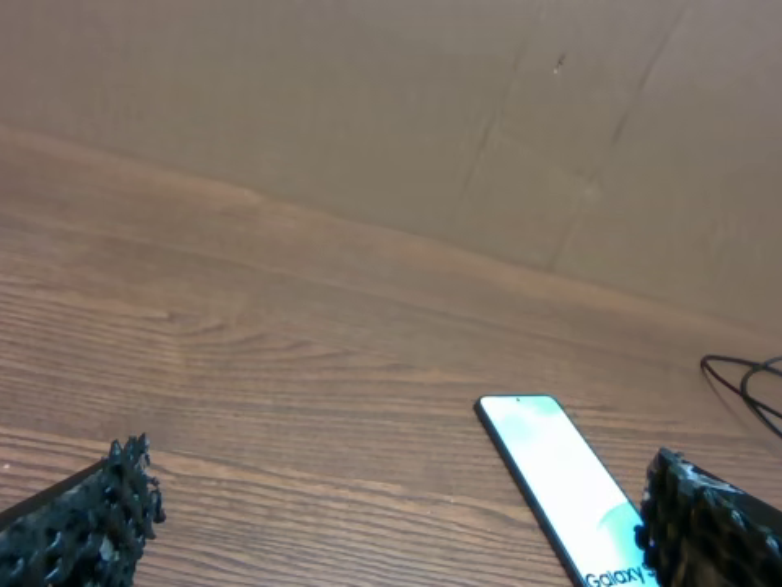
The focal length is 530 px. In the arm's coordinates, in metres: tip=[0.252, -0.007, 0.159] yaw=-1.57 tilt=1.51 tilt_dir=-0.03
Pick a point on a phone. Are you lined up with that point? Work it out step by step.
Phone: pixel (587, 514)
Where the gripper would land if lowered vertically: below the picture
Error right in the picture ≈ 0.183 m
Error up in the picture ≈ 0.154 m
Picture right, in the arm's axes = (cos(yaw), sin(yaw)) = (cos(-1.57), sin(-1.57)) = (0.001, -1.000)
Picture up, in the arm's axes = (-sin(yaw), cos(yaw)) = (1.000, 0.001)
Move = error right × picture right + error up × picture up = 0.183 × (0.001, -1.000) + 0.154 × (1.000, 0.001) = (0.154, -0.183) m
Target = tip + move = (0.252, -0.007) + (0.154, -0.183) = (0.406, -0.190) m
Distance to move = √(0.154² + (-0.183)²) = 0.239 m
Lined up (within 0.02 m)? 0.239 ≥ 0.02, so no
